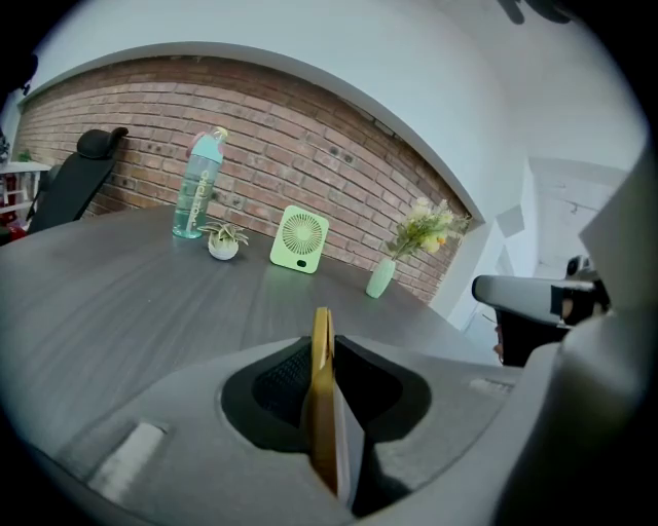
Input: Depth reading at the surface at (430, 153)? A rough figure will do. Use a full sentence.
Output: Looking through the camera, the surface at (430, 153) is about 0.58m away.
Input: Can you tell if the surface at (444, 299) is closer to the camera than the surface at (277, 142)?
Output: no
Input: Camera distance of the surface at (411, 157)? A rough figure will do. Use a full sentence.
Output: The surface at (411, 157) appears at a camera distance of 0.68m.
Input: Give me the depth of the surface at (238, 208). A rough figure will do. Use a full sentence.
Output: The distance from the camera to the surface at (238, 208) is 0.56m.
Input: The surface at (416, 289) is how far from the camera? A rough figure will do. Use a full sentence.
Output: Measured from the camera, the surface at (416, 289) is 1.01m away.
